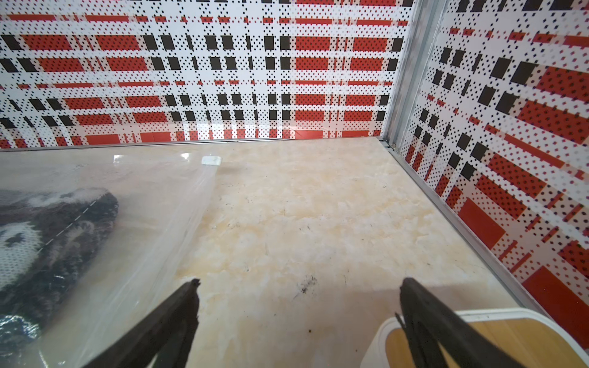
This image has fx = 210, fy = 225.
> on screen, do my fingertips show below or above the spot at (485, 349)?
above
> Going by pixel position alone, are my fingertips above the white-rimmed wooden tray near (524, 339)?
yes
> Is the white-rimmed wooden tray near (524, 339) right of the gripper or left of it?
right
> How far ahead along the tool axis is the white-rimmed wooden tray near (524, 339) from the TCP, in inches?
0.7
